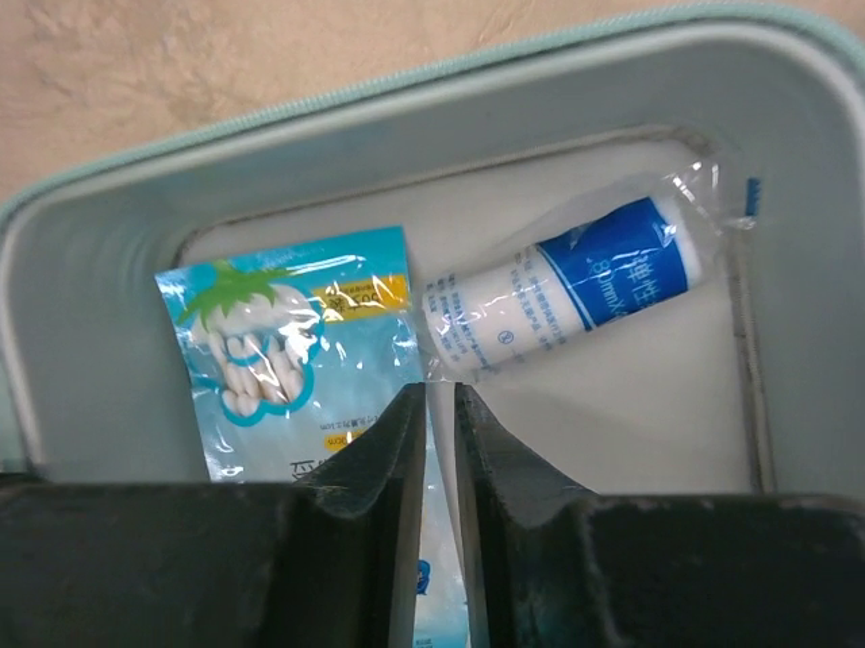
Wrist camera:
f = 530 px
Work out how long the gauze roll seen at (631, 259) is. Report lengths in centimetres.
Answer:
roughly 8.2 centimetres
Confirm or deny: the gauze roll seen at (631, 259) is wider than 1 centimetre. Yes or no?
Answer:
yes
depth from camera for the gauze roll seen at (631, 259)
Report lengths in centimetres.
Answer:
roughly 15.3 centimetres
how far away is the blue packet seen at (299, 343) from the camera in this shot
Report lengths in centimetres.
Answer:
roughly 19.1 centimetres
